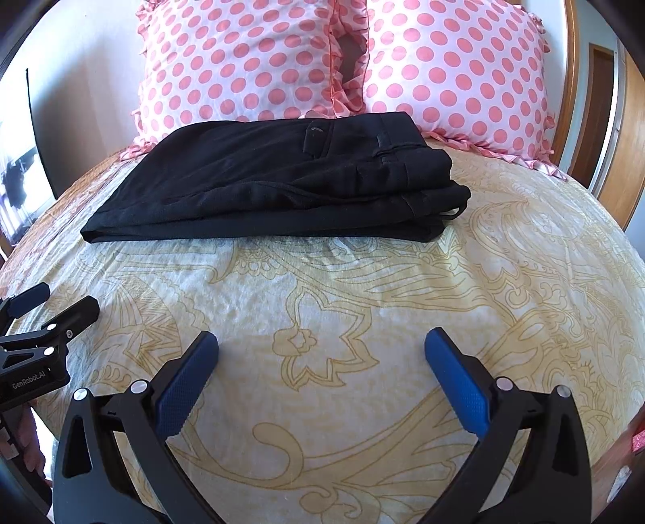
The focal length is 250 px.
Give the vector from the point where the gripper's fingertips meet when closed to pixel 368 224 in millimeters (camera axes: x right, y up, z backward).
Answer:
(25, 58, -11)

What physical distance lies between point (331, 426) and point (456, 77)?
0.43m

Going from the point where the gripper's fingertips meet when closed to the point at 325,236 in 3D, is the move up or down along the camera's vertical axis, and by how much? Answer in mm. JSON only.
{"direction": "up", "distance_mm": 53}

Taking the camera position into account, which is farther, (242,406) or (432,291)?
(432,291)

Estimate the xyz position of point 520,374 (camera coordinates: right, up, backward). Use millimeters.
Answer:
(98, -55, -84)

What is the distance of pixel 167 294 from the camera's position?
0.13m

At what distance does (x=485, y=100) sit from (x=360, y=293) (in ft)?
1.25

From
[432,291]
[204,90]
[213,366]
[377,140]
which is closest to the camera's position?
[213,366]

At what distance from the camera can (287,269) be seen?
0.456ft

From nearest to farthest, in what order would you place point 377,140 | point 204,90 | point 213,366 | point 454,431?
point 454,431, point 213,366, point 377,140, point 204,90

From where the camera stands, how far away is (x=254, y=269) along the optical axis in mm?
140

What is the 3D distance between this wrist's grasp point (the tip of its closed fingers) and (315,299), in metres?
0.02

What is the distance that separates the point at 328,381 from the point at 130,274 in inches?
5.94

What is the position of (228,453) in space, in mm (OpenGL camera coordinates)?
(-36, -74, -70)

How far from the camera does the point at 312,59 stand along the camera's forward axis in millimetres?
306

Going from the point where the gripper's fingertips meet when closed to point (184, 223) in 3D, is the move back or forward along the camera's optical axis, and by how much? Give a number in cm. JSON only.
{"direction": "forward", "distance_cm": 2.1}

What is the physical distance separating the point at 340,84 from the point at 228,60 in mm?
198

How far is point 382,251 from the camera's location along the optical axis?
0.15 m

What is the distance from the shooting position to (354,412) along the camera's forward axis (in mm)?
84

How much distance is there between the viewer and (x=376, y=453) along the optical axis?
0.07m

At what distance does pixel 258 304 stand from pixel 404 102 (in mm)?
365

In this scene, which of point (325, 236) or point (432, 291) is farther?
point (325, 236)

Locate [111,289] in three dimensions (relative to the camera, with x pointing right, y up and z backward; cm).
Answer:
(-14.9, -1.9, -12.8)

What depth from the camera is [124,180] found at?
0.677ft

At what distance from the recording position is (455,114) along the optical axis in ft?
0.97

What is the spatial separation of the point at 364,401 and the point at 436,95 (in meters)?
0.40

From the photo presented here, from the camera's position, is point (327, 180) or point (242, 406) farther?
point (327, 180)
